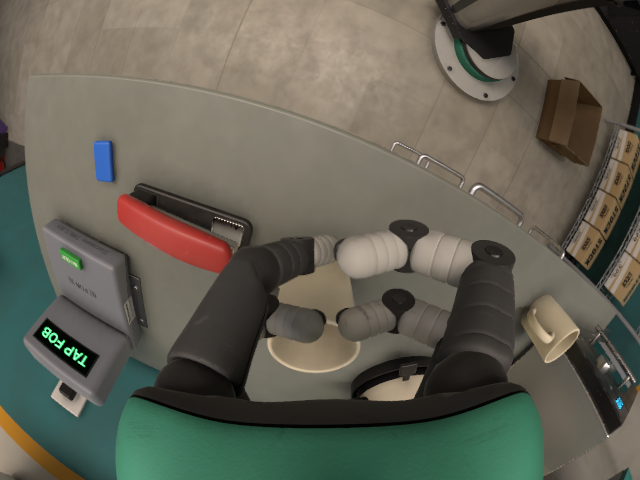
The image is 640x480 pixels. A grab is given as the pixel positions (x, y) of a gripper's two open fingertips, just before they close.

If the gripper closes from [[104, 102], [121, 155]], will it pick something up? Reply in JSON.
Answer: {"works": false, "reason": "slips"}

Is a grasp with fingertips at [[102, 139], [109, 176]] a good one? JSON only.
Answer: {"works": false, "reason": "finger_hits_object"}

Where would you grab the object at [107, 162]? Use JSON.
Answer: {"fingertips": [[97, 134], [116, 186]]}

